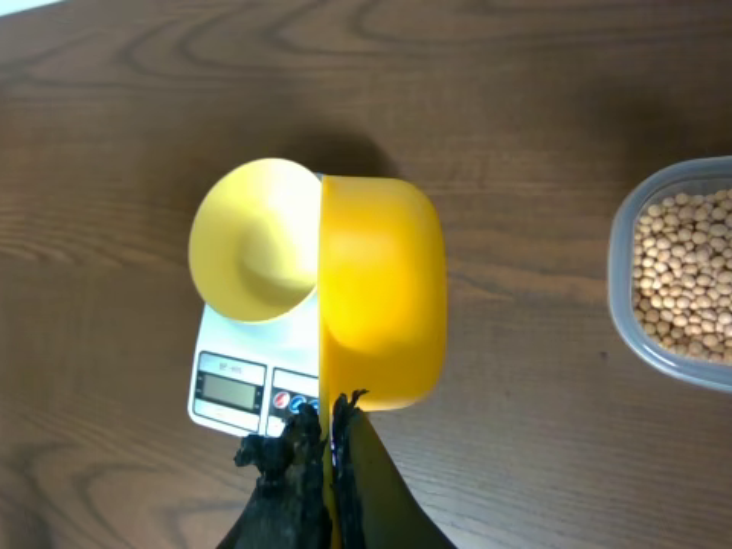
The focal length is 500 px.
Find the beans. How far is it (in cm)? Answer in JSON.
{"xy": [729, 275], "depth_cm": 25.9}
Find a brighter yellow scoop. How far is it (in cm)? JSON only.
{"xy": [382, 290], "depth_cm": 10.5}
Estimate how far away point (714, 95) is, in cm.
32.4
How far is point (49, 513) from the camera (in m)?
0.489
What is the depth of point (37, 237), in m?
0.578
